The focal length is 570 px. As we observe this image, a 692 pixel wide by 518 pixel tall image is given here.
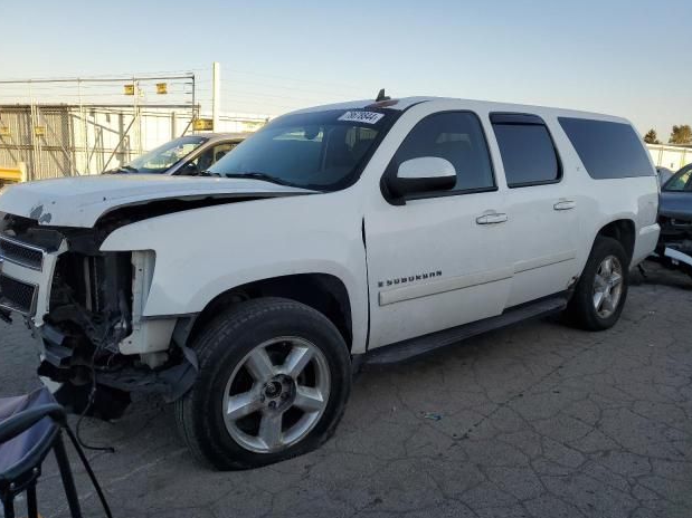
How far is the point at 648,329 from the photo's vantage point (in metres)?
5.39

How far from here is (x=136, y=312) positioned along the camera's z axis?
253cm

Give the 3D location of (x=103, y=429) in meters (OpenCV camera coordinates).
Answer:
(-1.44, 1.01, 3.38)

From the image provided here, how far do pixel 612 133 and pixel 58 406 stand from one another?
5209 millimetres

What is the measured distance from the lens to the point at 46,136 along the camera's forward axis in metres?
17.8

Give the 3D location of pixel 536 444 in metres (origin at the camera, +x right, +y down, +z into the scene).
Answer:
(1.06, 1.04, 3.19)

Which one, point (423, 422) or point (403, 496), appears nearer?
point (403, 496)

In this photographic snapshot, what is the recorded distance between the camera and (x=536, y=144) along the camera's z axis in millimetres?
4440

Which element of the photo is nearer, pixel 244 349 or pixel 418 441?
pixel 244 349

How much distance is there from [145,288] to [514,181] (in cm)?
272

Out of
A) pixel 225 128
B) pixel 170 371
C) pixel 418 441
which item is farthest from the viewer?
pixel 225 128

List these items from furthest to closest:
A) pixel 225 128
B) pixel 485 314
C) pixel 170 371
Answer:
pixel 225 128 > pixel 485 314 > pixel 170 371

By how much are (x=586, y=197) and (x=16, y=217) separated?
4097 mm

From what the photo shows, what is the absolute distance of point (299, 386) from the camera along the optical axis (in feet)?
9.84

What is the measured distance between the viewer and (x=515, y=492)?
8.95 feet

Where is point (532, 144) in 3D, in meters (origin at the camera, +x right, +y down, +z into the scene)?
(1.44, -0.88, 4.40)

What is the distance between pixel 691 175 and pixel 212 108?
10902 millimetres

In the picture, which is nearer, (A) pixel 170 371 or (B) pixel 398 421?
(A) pixel 170 371

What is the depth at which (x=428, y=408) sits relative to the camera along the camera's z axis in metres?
3.66

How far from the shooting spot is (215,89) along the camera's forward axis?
14.6 metres

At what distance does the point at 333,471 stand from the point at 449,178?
68.3 inches

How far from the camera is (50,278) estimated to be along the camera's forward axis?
261 centimetres

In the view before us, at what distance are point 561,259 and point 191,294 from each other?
3.10 m
